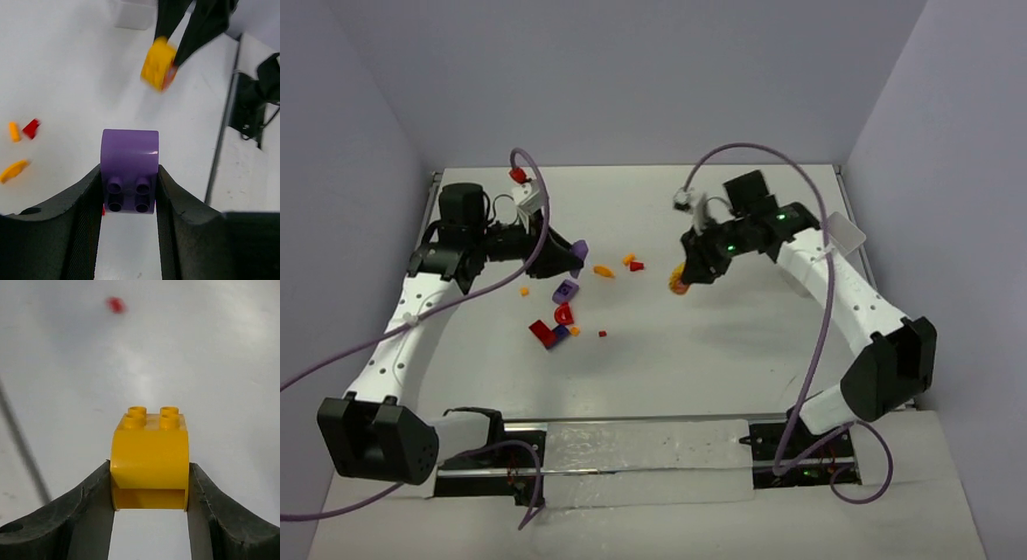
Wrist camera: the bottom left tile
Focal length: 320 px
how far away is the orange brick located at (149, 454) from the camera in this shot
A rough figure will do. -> Close to 13 centimetres.
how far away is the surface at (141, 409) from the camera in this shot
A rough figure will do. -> Close to 15 centimetres.
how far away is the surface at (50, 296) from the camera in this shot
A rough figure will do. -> Close to 39 centimetres.
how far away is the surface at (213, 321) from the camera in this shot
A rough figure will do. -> Close to 33 centimetres.
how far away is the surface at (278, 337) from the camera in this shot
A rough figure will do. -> Close to 31 centimetres.
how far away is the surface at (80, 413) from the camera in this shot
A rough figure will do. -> Close to 38 centimetres.
